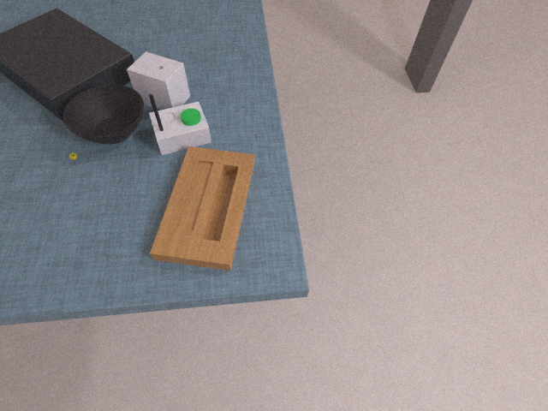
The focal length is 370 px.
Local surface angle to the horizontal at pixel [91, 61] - 0°
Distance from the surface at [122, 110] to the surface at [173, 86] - 102 mm
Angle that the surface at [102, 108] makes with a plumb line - 38°
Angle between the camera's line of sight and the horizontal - 56°
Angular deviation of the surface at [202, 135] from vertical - 0°
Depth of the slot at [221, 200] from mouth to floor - 17 mm
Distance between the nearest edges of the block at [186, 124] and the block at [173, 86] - 22 mm
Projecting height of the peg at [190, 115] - 8 mm
